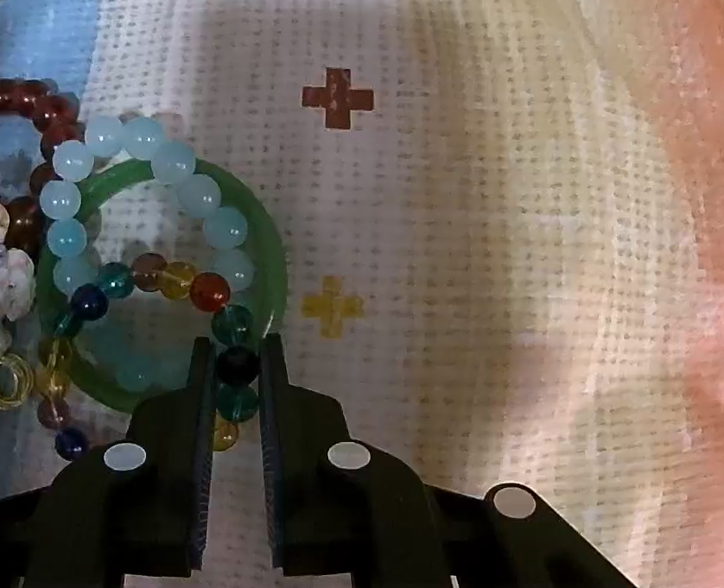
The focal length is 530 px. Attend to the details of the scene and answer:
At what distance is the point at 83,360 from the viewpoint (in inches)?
5.17

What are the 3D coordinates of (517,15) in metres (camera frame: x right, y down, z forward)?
(0.055, -0.086, 0.151)

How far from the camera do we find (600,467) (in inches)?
5.27

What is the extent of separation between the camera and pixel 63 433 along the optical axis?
12.6cm

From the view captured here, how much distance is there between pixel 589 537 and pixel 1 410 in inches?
6.87

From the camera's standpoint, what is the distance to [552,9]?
0.500 feet

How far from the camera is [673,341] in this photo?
14.1cm

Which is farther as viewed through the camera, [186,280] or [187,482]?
[186,280]

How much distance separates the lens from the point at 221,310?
125 millimetres

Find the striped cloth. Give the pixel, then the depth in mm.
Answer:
(507,98), 146 mm

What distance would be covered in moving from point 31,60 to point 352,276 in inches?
5.31

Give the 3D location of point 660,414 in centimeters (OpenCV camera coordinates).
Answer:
(9.0, 3.7, 13.7)

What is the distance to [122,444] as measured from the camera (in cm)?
7.7

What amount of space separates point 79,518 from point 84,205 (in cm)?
10.0

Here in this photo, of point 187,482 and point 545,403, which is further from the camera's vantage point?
point 545,403

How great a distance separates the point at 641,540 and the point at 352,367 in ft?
0.344

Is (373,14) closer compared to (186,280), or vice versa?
(186,280)

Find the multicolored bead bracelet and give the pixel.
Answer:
[239, 366]

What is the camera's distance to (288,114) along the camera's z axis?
0.143 meters
